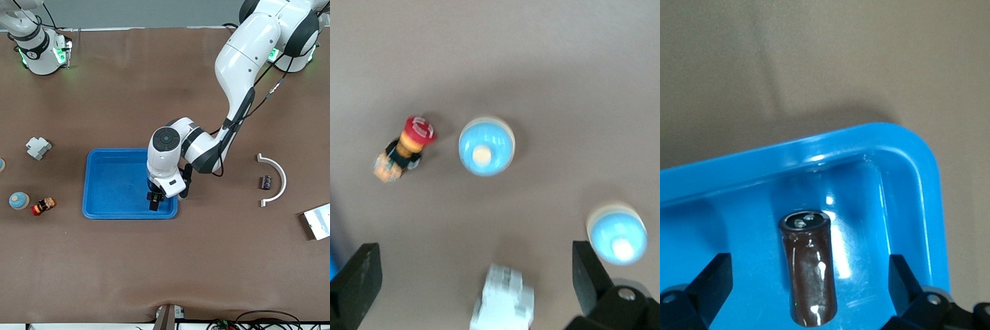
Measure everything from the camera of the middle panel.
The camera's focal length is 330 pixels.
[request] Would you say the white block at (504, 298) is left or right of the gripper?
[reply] Right, that's it.
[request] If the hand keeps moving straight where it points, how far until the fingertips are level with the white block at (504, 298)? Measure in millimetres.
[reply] Around 206 mm forward.
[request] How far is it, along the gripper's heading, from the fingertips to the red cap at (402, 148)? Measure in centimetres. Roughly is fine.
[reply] 21 cm forward.
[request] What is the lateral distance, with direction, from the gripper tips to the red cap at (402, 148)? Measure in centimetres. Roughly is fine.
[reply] Estimate: 9 cm to the left.
